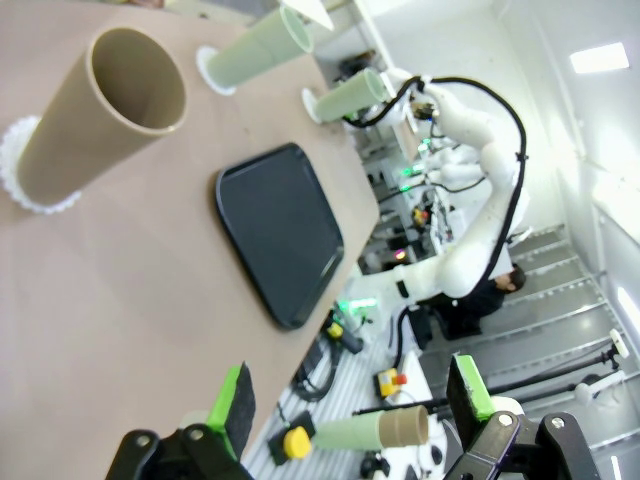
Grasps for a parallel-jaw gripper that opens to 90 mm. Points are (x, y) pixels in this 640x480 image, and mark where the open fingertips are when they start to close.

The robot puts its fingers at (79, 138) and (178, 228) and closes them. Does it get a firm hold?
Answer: No

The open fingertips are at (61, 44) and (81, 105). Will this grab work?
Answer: No

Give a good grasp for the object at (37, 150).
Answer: [[52, 77], [145, 165]]

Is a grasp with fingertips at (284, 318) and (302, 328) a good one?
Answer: No

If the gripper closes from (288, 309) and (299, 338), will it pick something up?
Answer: Yes

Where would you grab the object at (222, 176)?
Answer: [[224, 251], [240, 234]]

